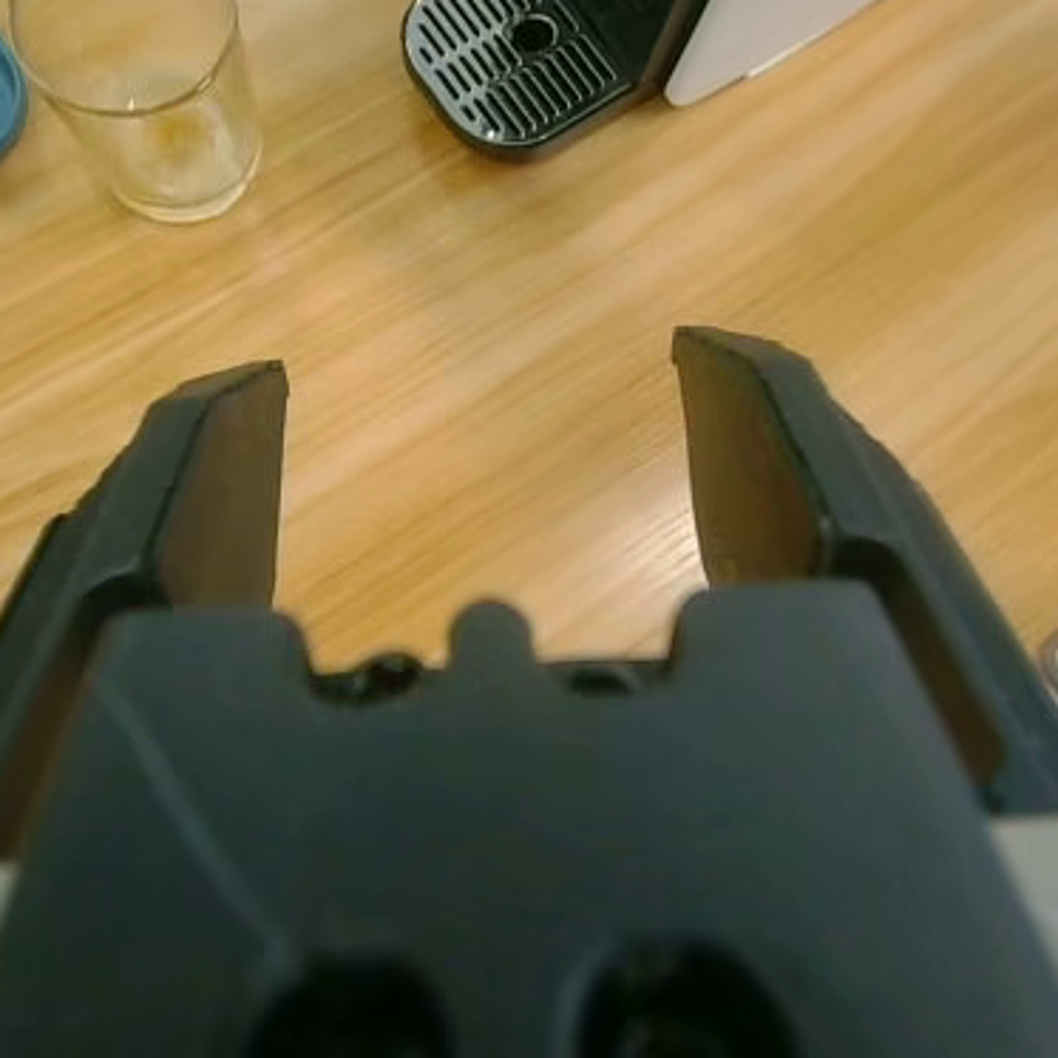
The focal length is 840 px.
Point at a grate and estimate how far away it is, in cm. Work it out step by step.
Pixel: (506, 58)
Edges: (437, 103), (568, 9)
Size in pixels = √((568 - 437)² + (103 - 9)²) = 161 px
True size ≈ 7.0 cm
Distance from the camera = focal length × true size / size in pixels = 840 × 7.0 / 161 = 36.5 cm
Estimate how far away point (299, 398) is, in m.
0.33
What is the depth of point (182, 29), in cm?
34.3
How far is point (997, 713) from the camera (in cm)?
5.8
